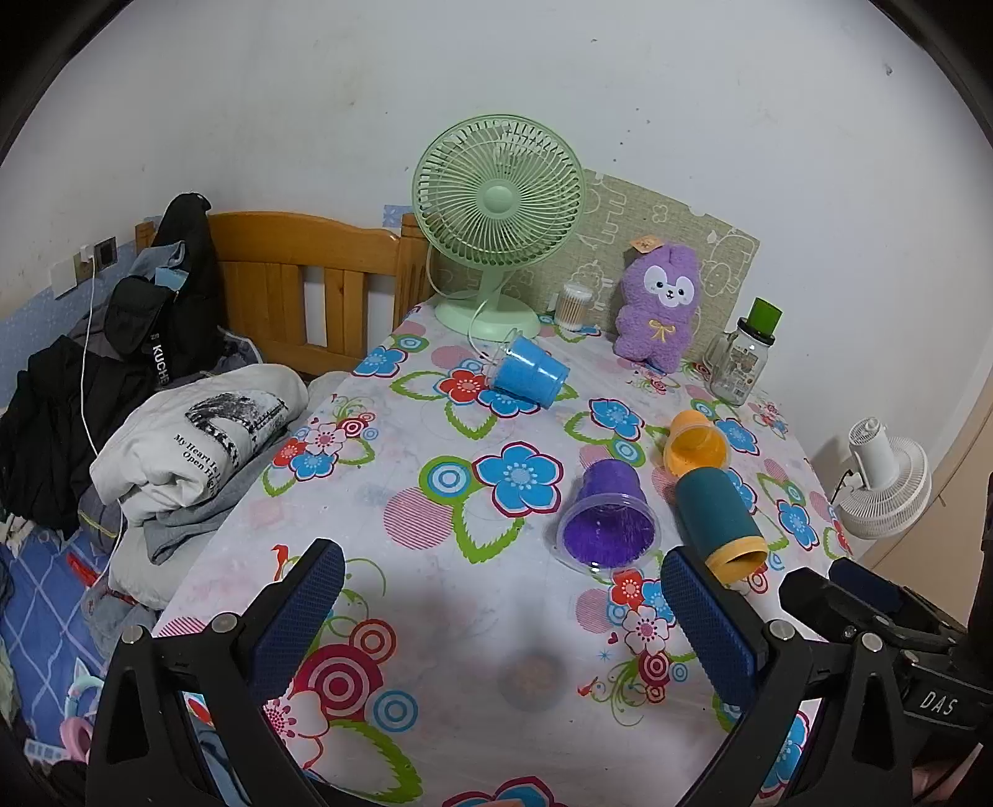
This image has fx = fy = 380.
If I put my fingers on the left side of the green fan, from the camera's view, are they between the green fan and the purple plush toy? no
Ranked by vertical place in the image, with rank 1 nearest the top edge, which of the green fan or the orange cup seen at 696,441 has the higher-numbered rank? the orange cup
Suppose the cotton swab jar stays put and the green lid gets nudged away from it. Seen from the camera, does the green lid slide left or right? right
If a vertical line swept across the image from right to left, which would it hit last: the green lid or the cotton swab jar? the cotton swab jar
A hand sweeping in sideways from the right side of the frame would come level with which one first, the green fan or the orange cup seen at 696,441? the orange cup
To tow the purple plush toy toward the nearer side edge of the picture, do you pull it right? yes
